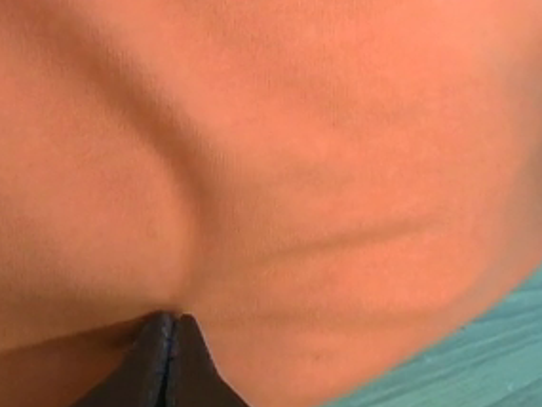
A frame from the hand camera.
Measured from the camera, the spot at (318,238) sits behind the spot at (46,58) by 37 mm.
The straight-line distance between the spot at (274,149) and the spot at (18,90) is 50 mm.
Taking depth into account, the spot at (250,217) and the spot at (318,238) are 18 mm apart.
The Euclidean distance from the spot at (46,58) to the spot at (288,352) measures 81 mm.
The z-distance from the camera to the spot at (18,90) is 116 mm.
